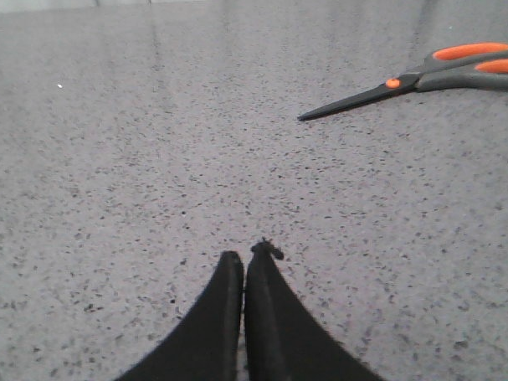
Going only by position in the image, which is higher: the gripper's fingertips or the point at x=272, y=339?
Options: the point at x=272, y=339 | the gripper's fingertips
the gripper's fingertips

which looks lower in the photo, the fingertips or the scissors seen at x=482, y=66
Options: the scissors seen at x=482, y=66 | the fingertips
the fingertips

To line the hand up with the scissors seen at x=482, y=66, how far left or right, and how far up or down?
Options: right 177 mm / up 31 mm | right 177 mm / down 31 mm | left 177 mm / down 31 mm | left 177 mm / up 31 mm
right 177 mm / up 31 mm

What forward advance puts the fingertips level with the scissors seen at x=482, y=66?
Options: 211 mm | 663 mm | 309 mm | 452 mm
211 mm

